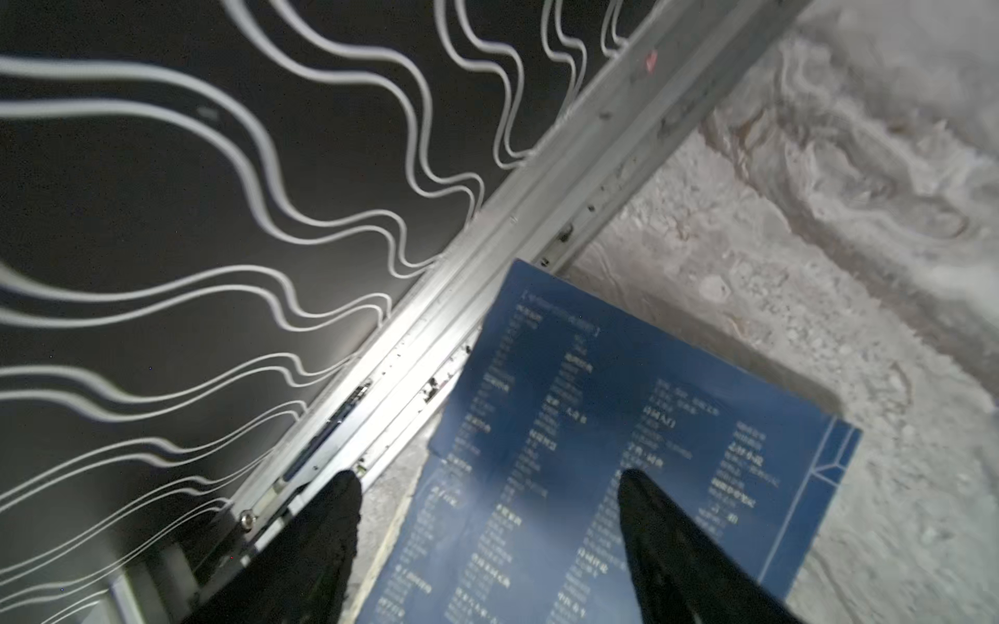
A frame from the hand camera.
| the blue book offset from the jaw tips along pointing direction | 2 inches |
